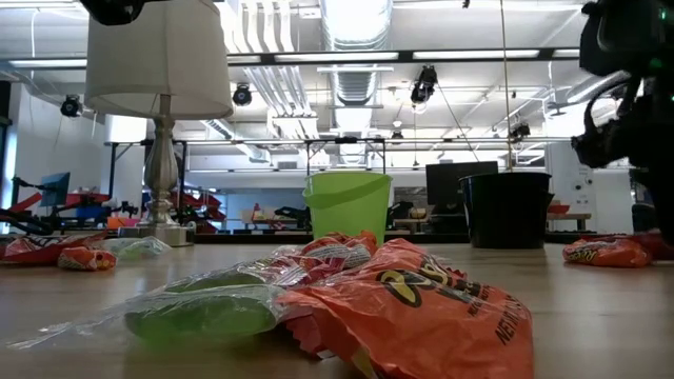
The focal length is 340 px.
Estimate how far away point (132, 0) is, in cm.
41.5
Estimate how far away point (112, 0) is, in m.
0.380
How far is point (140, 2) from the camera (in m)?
0.425
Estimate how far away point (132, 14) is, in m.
0.417
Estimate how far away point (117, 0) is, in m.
0.405
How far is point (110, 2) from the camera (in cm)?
37.9
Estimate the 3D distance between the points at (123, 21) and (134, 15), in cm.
2.5
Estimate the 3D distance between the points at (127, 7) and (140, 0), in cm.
2.0
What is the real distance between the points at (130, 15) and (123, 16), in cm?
2.3
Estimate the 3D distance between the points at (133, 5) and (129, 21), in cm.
2.3
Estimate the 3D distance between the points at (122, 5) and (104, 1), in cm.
3.9
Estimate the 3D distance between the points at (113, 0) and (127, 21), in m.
0.033
